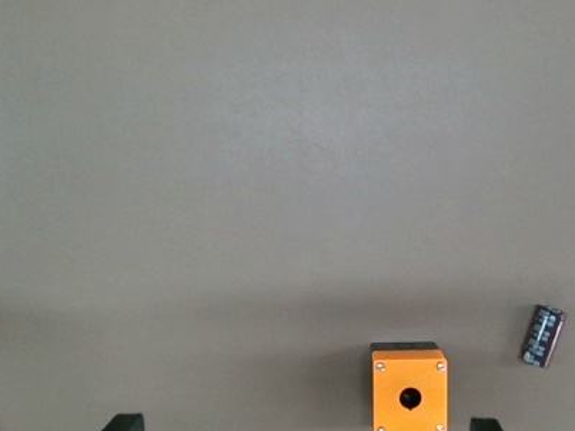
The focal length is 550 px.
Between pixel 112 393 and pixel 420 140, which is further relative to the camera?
pixel 112 393

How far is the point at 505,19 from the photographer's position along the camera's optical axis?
21.85 inches

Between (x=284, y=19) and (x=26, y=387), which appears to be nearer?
(x=284, y=19)

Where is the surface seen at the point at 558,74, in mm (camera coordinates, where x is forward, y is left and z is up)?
(553, -284, 148)

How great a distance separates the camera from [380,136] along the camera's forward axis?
576 millimetres

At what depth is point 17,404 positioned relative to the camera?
63.6 cm

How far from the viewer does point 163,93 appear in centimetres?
59.7

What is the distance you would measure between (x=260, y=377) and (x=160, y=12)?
400mm

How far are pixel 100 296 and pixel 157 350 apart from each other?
0.085m

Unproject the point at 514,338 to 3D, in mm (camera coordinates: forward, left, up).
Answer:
(574, -247, -135)

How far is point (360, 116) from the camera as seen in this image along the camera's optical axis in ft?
1.894

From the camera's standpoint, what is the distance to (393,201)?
57.9 centimetres

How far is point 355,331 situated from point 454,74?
0.958 feet

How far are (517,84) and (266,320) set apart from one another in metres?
0.366

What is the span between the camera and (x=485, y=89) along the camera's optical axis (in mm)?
562

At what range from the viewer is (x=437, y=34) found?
22.19 inches

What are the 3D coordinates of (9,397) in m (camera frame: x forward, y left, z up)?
(0.636, 0.304, -0.201)

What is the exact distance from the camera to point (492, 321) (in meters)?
0.576

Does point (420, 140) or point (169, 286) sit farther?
point (169, 286)

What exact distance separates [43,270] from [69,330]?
0.231 feet

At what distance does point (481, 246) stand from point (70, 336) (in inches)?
17.96
